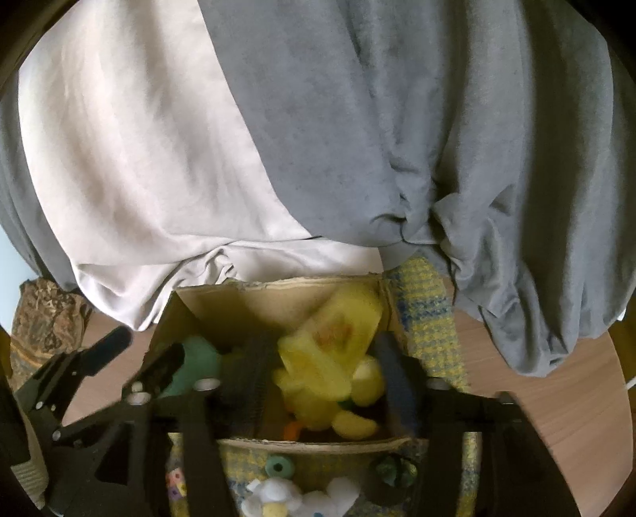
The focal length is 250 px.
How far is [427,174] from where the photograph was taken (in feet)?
0.866

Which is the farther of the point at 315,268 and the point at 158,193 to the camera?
the point at 315,268

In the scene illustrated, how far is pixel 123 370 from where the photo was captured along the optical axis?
1.085 ft

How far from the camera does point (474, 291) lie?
334 millimetres

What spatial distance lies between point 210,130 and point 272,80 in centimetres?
12.8

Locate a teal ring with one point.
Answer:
[280, 468]

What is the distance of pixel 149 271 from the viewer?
364mm

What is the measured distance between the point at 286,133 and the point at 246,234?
0.180m

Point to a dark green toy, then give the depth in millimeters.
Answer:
(392,473), 167 millimeters

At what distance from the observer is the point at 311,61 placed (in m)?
0.160

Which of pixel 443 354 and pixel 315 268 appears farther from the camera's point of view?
pixel 315 268

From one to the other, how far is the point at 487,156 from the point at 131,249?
0.479 meters

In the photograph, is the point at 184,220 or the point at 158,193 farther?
the point at 184,220

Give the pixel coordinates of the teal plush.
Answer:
(199, 358)

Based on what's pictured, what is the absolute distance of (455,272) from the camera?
368mm

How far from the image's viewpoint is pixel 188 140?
250 millimetres

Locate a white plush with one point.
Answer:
[278, 493]

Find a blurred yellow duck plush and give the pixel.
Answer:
(330, 358)

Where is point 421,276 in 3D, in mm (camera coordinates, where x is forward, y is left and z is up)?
(408, -175, -6)

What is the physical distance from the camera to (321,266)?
1.292ft

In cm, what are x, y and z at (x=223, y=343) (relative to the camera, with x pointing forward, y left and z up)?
(30.3, 13.3, -9.5)

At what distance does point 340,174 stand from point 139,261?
0.344 meters

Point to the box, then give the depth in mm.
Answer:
(278, 284), 230 mm
